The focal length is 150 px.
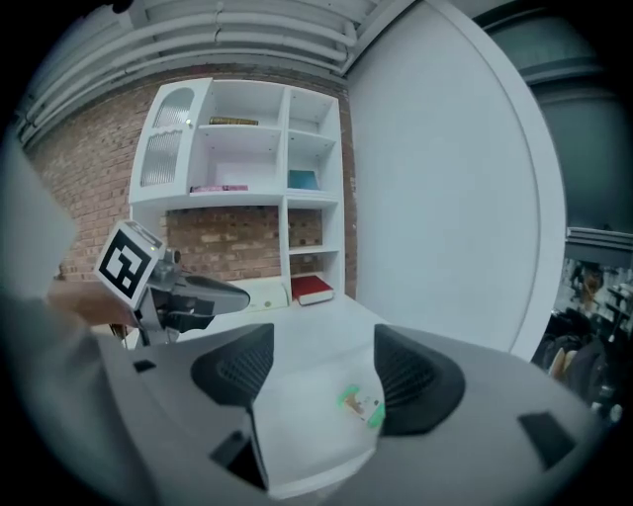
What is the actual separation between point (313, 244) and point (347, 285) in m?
0.448

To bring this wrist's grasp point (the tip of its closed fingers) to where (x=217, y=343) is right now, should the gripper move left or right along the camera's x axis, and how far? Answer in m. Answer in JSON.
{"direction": "left", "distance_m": 0.041}

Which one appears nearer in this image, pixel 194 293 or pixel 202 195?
pixel 194 293

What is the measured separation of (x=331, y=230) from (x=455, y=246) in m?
0.599

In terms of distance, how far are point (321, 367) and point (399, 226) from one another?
0.761 metres

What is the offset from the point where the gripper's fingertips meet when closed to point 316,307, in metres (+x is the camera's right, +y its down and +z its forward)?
(-0.015, 0.200, 0.546)

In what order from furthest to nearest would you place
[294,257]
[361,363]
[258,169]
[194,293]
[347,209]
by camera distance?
1. [347,209]
2. [294,257]
3. [258,169]
4. [361,363]
5. [194,293]

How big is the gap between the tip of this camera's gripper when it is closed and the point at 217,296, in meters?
0.134

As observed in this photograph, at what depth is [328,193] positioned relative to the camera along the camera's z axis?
69.4 cm

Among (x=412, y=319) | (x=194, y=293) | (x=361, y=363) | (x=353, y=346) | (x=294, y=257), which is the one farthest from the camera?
(x=294, y=257)

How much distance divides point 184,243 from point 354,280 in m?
1.229

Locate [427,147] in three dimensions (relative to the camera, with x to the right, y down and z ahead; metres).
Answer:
(0.508, -0.498, 0.533)

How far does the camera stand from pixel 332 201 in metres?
0.709

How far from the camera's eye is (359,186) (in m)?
1.059

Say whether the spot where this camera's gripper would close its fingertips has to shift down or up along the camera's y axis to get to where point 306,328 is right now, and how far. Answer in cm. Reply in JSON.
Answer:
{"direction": "down", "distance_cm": 22.1}

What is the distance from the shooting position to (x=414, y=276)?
69.4 centimetres

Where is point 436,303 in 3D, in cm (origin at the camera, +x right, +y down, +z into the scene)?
(54.2, 24.2, 57.6)

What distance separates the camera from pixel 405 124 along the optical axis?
1.991 ft

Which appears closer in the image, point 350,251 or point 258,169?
point 258,169

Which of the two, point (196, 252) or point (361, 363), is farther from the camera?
point (196, 252)

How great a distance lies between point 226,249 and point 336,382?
0.865m

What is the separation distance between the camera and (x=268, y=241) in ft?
2.974

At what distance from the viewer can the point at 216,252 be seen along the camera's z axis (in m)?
0.789

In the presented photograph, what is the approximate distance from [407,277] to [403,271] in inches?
1.73

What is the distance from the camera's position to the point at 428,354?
0.047 m

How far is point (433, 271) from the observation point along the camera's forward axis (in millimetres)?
596

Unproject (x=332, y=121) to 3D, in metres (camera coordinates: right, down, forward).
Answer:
(0.070, -0.762, 0.700)
